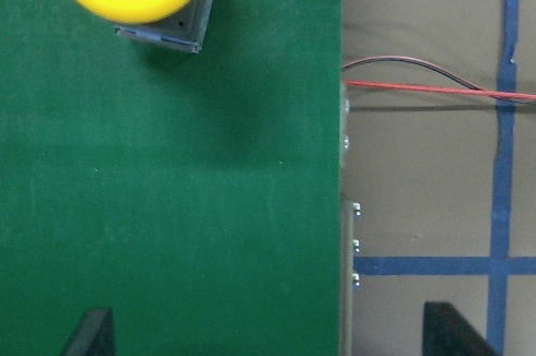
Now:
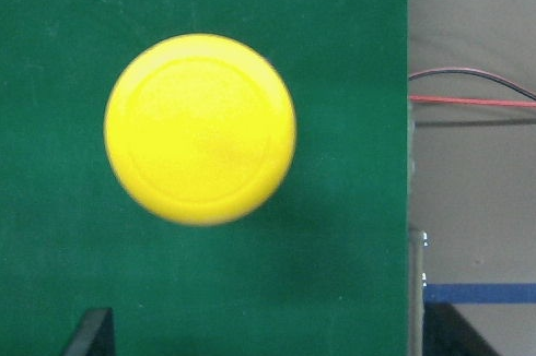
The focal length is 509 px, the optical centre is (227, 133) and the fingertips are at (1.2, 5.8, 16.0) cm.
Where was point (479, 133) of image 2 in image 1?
[416, 117]
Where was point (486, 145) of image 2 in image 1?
[422, 128]
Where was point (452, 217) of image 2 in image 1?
[390, 195]
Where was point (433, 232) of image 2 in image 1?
[371, 207]
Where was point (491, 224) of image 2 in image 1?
[427, 201]
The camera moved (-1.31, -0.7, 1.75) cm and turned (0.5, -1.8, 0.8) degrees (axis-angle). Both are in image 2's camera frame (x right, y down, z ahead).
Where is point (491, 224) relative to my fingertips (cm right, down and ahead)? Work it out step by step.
Same point in image 1: (427, 201)
Lens distortion: small
Without the rotation = (427, 201) rotated by (-0.5, 1.8, -0.8) degrees = (447, 203)
Disparity in x = 447 − 491 = -44 px
Pixels from centre = 447 − 227 = 220 px
Depth = (focal length × move right − pixels from centre × move ahead) ÷ disparity = (509 × (-1.31) − 220 × 1.75) ÷ (-44) = (-666.79 − 385) ÷ (-44) = -1051.79 ÷ (-44) = 23.9 cm
Right of the camera = (x − centre x) × depth ÷ focal length = (491 − 227) × 23.9 ÷ 509 = 12.4 cm
Down from the camera = (y − centre y) × depth ÷ focal length = (224 − 133) × 23.9 ÷ 509 = 4.3 cm
From the fingertips = (right, down, depth) − fingertips = (12.4, 4.3, 23.9) − (1.2, 5.8, 16.0) = (11.2, -1.5, 7.9) cm
Between the fingers? no
